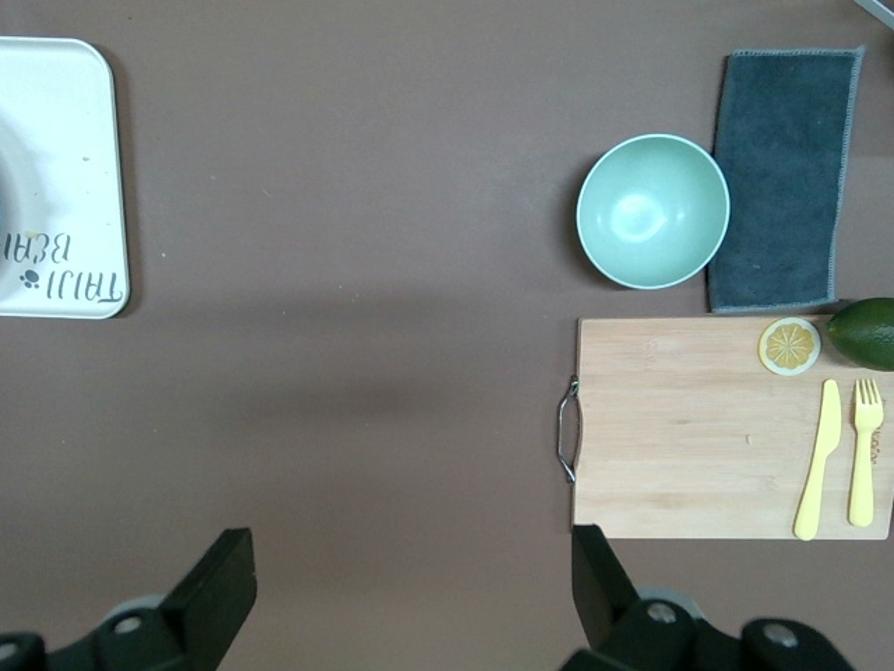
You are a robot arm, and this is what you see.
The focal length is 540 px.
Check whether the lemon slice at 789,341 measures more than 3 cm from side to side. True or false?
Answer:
true
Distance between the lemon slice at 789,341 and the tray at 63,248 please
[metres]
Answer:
0.73
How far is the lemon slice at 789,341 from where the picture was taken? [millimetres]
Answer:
526
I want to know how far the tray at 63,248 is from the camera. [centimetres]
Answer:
55
